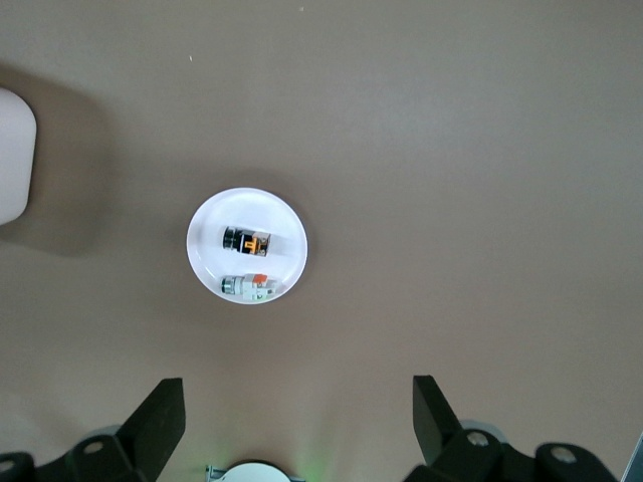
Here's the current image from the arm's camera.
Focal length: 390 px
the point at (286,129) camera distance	22.1in.
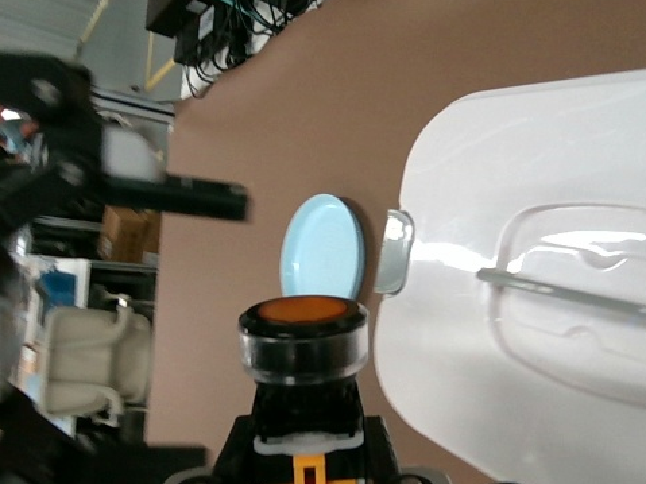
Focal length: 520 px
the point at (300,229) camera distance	29.5in.
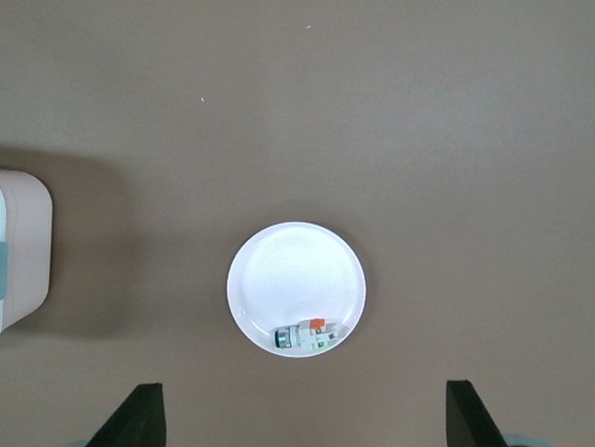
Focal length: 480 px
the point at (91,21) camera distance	25.1in.
